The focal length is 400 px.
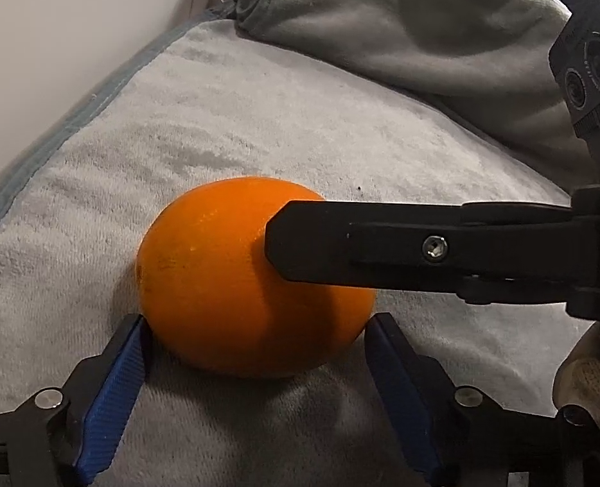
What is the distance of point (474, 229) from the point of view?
68 mm

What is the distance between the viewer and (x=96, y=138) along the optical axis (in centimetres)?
16.5

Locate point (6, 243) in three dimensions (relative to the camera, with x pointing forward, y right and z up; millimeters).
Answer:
(113, -105, -2)

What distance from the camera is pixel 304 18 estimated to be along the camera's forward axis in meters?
0.329

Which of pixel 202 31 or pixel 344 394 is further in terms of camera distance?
pixel 202 31

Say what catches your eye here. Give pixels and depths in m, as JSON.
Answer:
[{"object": "grey towel", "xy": [203, 125], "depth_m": 0.209}, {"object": "single orange", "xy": [241, 278], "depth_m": 0.097}]

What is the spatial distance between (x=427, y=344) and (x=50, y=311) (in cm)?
15.4

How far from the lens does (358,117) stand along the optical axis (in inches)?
11.86

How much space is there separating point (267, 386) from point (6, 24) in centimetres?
16.3

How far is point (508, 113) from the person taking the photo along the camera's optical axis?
40.4 cm

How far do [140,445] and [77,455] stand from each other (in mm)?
40

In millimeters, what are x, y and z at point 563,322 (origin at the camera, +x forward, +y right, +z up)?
(240, 196, -61)

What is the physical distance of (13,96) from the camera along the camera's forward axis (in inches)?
4.95

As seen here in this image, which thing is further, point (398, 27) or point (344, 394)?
point (398, 27)

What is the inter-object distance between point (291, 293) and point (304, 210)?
22mm

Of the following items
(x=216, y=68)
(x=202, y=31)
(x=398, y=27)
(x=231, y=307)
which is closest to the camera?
(x=231, y=307)

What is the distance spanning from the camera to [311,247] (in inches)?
3.54

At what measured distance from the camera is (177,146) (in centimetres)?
18.5
